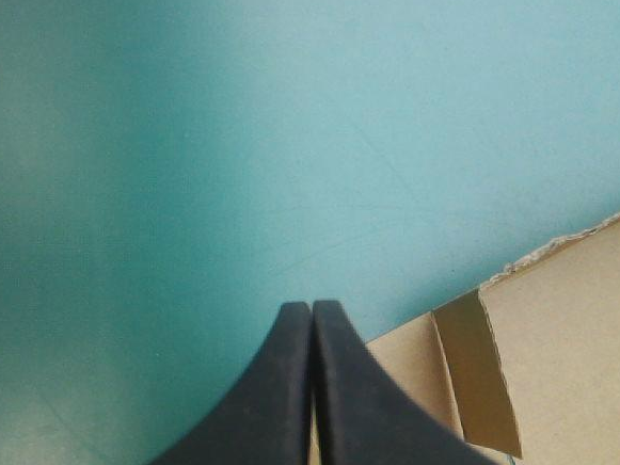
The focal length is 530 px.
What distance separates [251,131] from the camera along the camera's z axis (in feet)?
1.347

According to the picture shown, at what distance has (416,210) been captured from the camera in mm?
407

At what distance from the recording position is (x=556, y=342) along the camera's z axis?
390 mm

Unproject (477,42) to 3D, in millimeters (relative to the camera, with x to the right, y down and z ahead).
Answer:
(144, -164, 449)

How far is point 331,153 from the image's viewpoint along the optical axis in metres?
0.412

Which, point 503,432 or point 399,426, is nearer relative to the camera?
point 399,426

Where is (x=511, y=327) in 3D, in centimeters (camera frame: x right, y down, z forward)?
(14.6, 6.9, 39.0)

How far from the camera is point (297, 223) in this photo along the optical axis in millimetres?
396

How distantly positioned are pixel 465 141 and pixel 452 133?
12mm

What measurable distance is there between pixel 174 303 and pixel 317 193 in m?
0.132

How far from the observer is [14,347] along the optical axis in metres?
0.359

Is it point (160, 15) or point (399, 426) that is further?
point (160, 15)

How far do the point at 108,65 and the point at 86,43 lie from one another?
0.088ft

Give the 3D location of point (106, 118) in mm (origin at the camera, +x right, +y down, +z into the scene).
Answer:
(-157, -88, 403)

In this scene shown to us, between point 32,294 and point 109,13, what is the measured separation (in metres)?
0.232

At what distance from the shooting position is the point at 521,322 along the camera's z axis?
39.2 centimetres

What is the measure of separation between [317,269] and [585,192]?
8.76 inches

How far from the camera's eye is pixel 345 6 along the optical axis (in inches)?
17.58

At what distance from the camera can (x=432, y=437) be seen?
0.226 ft

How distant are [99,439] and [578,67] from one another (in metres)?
0.468
